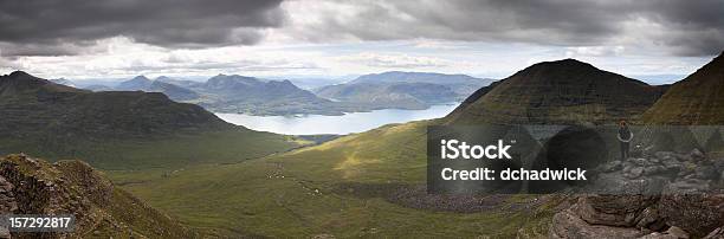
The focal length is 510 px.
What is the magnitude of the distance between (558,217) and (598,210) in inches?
329

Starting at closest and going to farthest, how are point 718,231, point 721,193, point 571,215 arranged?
point 718,231
point 721,193
point 571,215

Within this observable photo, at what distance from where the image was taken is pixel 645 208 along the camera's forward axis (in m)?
63.2

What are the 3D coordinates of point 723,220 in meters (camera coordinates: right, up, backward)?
(39.86, -11.16, -56.59)

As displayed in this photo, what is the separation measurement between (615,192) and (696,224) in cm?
1047

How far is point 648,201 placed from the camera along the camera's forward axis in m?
63.4

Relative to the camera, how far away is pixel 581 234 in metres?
68.1

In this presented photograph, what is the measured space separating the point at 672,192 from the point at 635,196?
4.39m

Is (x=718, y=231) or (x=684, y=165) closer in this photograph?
(x=718, y=231)

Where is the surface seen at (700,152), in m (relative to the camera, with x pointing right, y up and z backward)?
(49.37, -4.74, -74.75)

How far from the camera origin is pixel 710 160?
7469cm

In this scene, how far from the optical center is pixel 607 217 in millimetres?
66500

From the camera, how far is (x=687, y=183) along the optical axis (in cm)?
6438

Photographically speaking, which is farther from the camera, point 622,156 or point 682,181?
point 622,156

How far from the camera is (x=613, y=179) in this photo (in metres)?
71.2

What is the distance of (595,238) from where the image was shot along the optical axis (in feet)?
214

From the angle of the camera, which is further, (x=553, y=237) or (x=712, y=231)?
(x=553, y=237)

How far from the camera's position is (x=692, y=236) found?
57.1 meters

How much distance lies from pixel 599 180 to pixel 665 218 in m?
13.3

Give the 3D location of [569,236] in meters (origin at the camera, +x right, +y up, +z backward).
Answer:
(28.32, -15.90, -70.00)

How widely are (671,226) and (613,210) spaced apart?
7912 mm

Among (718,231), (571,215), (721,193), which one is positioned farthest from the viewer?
(571,215)

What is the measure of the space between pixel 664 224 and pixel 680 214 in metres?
2.29
